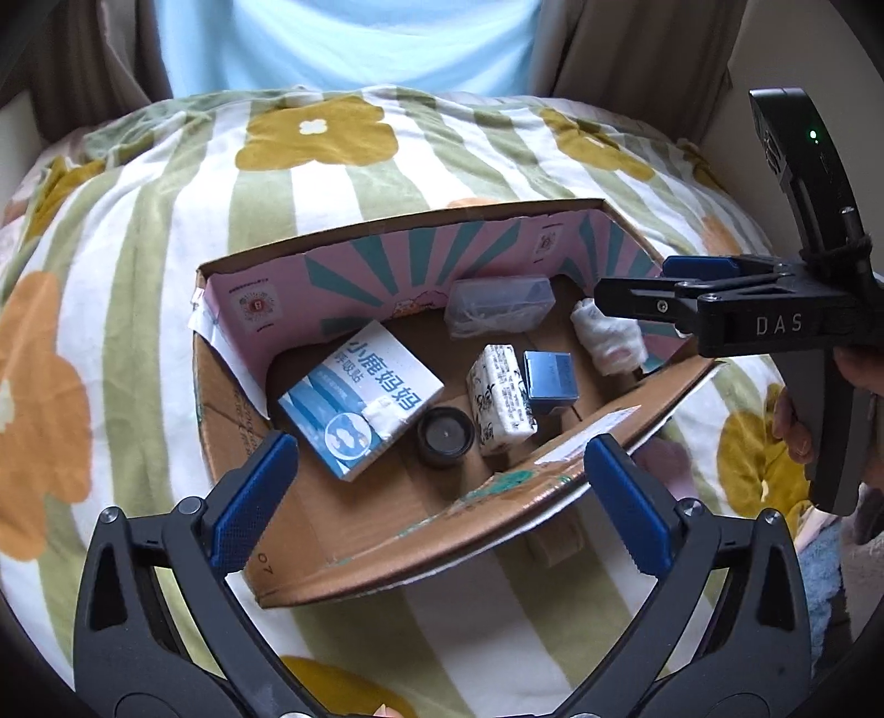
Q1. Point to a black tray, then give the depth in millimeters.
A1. I can't see the black tray here.

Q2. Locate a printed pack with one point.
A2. (500, 398)

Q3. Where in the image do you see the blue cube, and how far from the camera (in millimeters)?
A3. (550, 381), 226 mm

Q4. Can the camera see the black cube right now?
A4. No

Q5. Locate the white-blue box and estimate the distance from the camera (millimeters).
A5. (362, 398), 198 mm

